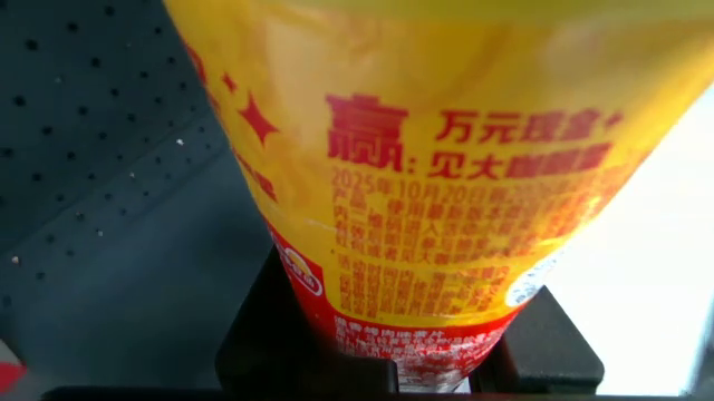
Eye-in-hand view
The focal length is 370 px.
### Need to know the nearer one: the spot at column 32, row 94 or the spot at column 125, row 256. Reply in plain English.
Pretty sure it's the spot at column 32, row 94.

### What is the depth value of the spot at column 171, row 228? Round it. Reply in plain English.
Maybe 0.33 m.

### If you measured from the camera, how much farther would the spot at column 194, row 223 be than the spot at column 67, row 51? Round it. Reply in plain English.
by 0.11 m

### Need depth of the spot at column 47, row 357 from the camera. Round it. Reply in plain English.
I'd estimate 0.27 m.

### Is the spot at column 19, row 383 less than 0.43 m out from the lens? Write 1 for yes and 0 for no.
1

### For the log: distance between the spot at column 194, row 223 and the spot at column 32, row 94? Round it. Reply in plain English.
About 0.15 m apart.

### How long would a straight line from the spot at column 47, row 357 to the spot at column 19, row 383 be? Round it. Reply in plain English.
~0.02 m

